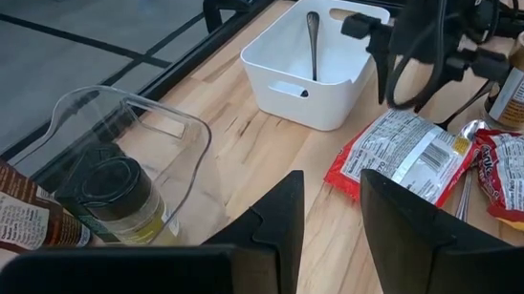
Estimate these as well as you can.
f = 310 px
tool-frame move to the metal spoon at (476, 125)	0.184 m to the right, 0.061 m down and 0.241 m forward
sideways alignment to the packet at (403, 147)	0.083 m to the right
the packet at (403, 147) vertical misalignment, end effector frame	0.065 m down
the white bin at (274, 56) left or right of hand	Left
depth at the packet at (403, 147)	0.305 m
